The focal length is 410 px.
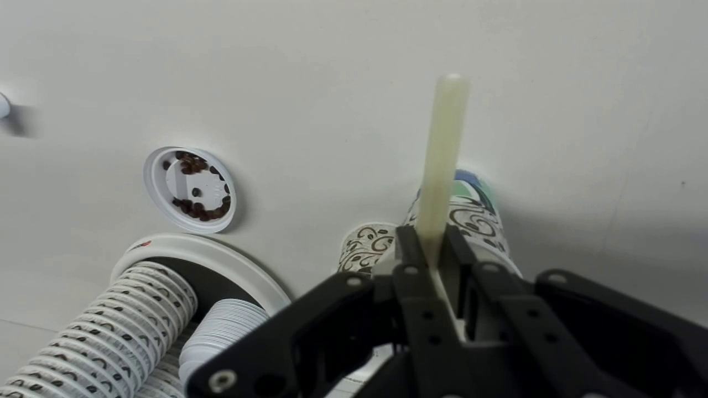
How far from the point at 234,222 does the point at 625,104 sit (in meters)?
0.351

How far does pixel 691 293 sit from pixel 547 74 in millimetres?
225

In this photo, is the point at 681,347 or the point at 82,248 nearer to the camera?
the point at 681,347

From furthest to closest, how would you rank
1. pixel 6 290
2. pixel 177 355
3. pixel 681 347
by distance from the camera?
1. pixel 6 290
2. pixel 177 355
3. pixel 681 347

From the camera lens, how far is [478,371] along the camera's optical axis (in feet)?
0.286

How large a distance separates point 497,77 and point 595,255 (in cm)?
17.2

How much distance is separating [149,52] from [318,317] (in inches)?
12.75

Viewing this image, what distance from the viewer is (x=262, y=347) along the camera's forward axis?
9.3 cm

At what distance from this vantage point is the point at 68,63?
363mm

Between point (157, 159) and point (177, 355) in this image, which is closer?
point (157, 159)

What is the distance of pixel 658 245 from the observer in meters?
0.317

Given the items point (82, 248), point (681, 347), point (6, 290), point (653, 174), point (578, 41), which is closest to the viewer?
point (681, 347)

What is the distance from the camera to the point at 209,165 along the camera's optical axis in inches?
15.14

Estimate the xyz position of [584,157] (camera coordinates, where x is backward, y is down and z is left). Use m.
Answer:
(-0.296, -0.032, -0.166)

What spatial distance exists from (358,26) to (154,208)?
299 millimetres

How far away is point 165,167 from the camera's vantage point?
401 mm

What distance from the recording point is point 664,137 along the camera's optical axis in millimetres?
275

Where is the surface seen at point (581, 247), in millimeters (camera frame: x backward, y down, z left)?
(-335, 38, -185)

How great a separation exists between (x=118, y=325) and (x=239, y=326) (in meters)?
0.113

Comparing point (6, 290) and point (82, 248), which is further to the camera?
point (6, 290)

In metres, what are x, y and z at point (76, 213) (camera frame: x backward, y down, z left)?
(-0.480, 0.014, 0.332)

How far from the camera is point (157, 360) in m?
0.421

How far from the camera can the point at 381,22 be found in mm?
280
